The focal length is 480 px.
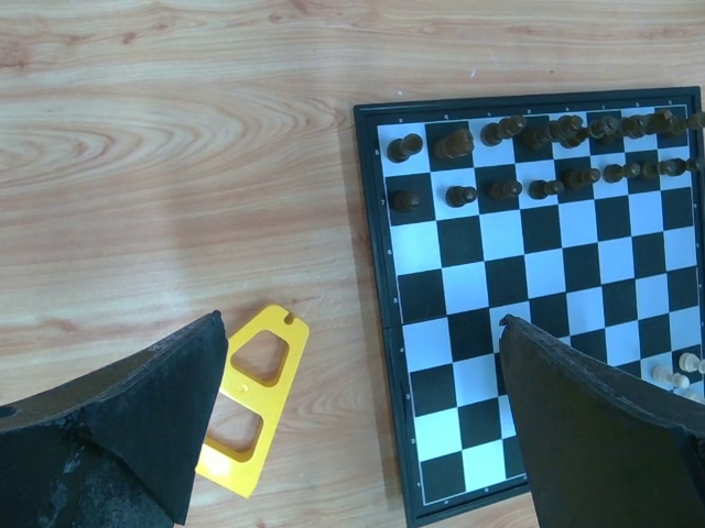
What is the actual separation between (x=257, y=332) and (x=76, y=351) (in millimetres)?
116

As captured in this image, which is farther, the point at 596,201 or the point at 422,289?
the point at 596,201

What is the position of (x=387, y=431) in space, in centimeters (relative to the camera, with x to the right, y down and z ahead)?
(2.7, 13.1, 37.0)

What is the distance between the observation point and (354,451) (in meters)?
0.36

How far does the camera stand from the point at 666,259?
0.41m

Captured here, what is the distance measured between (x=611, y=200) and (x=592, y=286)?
0.240ft

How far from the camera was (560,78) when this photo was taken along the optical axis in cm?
39.3

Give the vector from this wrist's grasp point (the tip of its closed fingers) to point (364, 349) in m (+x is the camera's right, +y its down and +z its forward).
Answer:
(0.005, 0.046, 0.212)

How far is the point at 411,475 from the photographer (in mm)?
355

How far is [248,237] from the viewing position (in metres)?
0.34

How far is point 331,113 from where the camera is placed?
0.35 m

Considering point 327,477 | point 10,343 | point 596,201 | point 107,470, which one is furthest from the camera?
point 596,201

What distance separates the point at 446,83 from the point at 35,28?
10.91 inches

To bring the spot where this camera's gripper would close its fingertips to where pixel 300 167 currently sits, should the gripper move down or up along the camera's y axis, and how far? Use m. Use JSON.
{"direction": "up", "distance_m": 0.088}

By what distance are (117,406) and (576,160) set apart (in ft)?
1.26

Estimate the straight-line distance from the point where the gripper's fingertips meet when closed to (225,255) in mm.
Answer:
207

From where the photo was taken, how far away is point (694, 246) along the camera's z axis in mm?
413

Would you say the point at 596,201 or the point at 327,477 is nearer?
the point at 327,477

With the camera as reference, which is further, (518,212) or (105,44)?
(518,212)

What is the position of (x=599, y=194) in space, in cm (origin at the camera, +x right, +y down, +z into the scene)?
(20.3, -5.7, 38.4)

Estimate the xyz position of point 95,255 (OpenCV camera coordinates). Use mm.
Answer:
(-167, -5, 313)

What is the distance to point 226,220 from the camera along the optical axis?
13.07 inches

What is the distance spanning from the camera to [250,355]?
33.8cm

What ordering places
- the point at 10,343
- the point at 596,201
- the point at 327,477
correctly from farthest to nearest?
the point at 596,201 → the point at 327,477 → the point at 10,343

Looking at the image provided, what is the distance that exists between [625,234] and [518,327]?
320 millimetres

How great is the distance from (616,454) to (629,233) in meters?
0.37

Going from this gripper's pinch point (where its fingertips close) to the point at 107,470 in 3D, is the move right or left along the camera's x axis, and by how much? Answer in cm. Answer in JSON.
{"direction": "left", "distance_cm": 4.5}
